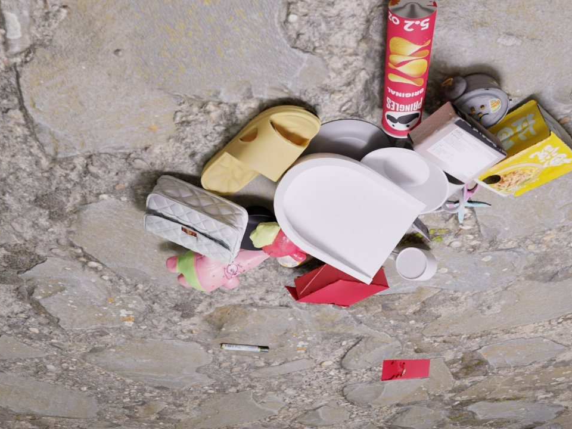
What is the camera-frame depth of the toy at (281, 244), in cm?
110.1
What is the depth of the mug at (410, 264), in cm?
126.7
